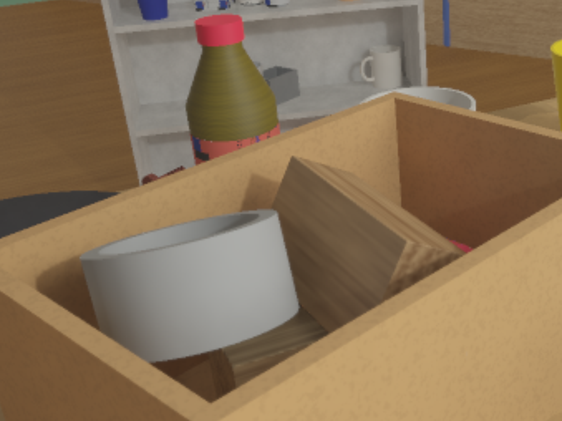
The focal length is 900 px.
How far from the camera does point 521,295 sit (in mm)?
410

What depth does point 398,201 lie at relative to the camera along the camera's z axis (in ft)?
2.060

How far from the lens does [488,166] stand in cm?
55.3

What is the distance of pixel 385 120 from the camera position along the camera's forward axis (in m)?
0.598

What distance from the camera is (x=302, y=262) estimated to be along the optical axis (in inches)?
18.41

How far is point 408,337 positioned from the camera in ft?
1.186

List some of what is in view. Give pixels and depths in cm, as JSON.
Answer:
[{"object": "block", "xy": [350, 242], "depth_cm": 43.6}]

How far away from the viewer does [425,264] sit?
41.1 centimetres

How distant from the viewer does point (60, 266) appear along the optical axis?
0.473 m
